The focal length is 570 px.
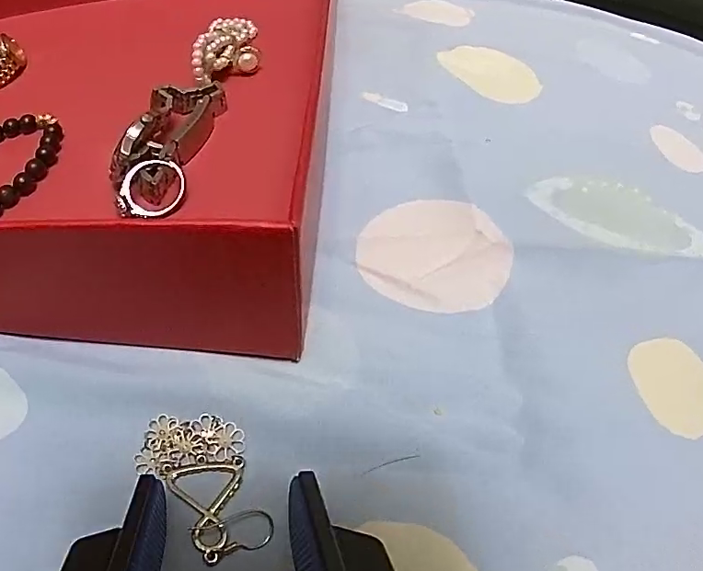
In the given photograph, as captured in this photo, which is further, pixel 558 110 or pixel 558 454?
pixel 558 110

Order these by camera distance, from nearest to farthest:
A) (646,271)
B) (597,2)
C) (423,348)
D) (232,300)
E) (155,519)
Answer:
(155,519) → (232,300) → (423,348) → (646,271) → (597,2)

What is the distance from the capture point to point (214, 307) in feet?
0.417

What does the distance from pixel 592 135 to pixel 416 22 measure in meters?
0.106

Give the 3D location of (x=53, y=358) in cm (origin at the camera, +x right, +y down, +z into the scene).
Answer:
(-8.3, 2.0, 14.2)

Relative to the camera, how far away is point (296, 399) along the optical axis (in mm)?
139

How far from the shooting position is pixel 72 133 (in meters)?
0.205

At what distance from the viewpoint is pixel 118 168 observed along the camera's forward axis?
17.5 centimetres

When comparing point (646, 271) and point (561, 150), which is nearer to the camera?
point (646, 271)

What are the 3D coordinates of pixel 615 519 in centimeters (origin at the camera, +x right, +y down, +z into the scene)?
(6.9, 5.5, 12.3)

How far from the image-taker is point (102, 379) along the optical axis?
0.455ft

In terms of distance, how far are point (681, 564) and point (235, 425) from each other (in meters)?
0.123

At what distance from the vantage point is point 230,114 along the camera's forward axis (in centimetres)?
21.0

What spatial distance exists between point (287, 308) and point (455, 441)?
52 millimetres

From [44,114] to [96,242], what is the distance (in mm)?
137

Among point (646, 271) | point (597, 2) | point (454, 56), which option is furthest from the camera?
point (597, 2)

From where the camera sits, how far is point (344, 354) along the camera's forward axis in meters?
0.148

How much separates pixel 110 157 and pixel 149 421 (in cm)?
11.1

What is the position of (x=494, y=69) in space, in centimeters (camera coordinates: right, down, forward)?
(6.8, -9.7, 24.0)

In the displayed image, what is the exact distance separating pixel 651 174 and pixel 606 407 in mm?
111

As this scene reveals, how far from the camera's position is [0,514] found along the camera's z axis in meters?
0.113

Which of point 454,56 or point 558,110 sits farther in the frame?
point 454,56

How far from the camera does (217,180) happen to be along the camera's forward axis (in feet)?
0.610
